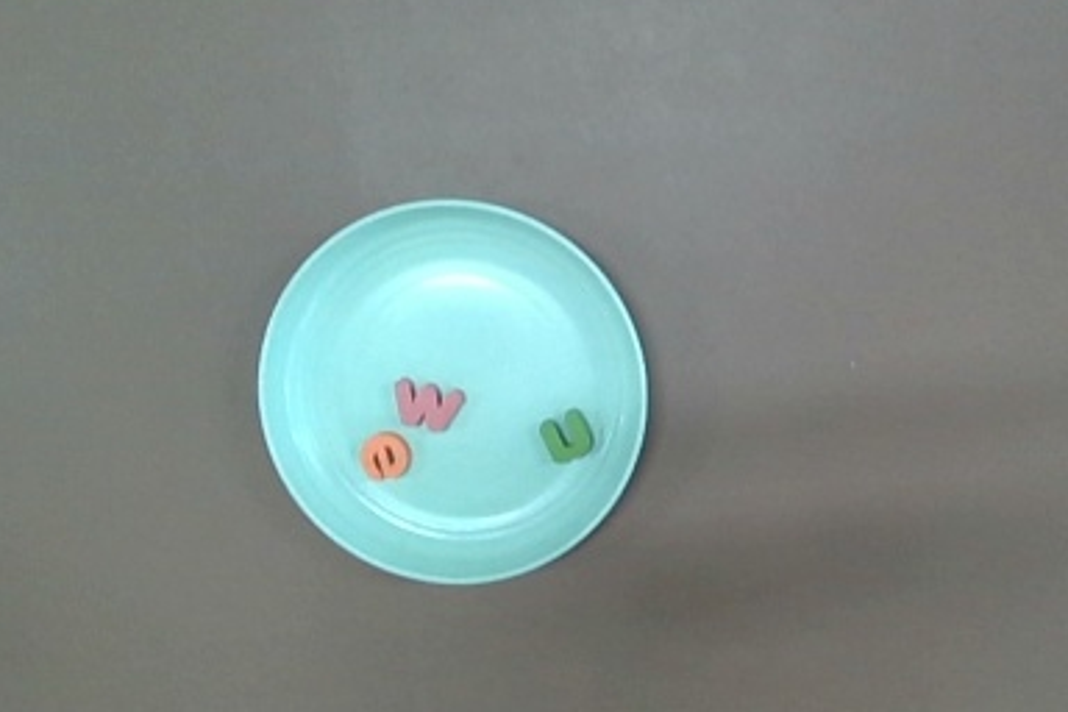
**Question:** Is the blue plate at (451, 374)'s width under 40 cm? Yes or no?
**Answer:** Yes.

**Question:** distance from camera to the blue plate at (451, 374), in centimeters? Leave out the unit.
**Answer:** 56.6

